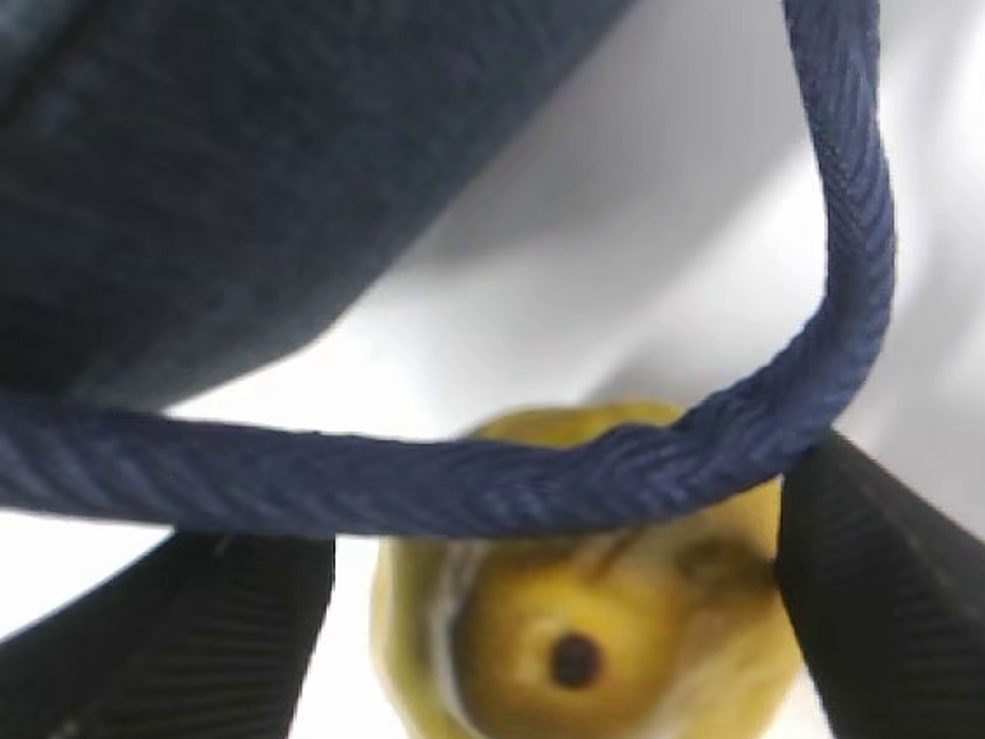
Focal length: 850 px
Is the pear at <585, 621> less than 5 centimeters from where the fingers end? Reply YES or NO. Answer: YES
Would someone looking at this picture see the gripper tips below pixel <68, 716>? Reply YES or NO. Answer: NO
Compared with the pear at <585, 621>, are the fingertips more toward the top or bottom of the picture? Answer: top
